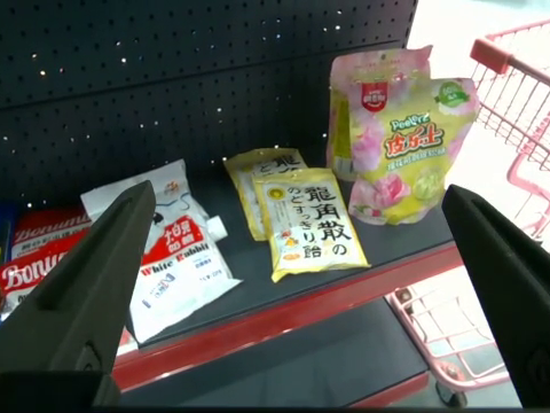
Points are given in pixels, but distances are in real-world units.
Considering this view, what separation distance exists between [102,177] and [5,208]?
141 mm

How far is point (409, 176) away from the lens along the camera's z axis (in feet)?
1.70

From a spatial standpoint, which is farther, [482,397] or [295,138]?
[482,397]

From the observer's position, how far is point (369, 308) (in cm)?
88.7

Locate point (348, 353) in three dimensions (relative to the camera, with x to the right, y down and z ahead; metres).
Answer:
(0.162, 0.325, 0.818)

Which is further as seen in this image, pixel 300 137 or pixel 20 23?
pixel 300 137

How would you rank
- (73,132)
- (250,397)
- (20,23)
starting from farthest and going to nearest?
(250,397)
(73,132)
(20,23)

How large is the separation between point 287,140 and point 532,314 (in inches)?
24.22

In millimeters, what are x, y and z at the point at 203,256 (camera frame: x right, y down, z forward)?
(-91, 64, 474)

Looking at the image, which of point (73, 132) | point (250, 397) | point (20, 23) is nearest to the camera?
point (20, 23)

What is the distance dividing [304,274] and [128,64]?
36.4 cm

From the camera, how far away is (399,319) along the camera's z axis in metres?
0.87

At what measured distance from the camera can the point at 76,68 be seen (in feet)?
1.56

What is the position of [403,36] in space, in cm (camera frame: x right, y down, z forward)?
(21.6, -28.5, 63.2)

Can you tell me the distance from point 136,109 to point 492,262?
0.53 metres

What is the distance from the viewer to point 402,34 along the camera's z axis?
24.86 inches

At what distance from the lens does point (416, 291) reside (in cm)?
92.4

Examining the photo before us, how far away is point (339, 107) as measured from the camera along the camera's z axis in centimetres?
52.6

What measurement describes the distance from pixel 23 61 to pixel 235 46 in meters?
0.27

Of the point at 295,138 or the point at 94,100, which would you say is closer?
the point at 94,100

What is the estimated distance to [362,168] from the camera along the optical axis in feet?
1.66

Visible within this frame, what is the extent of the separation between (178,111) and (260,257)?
253 mm

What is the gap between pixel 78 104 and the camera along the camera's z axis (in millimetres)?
505
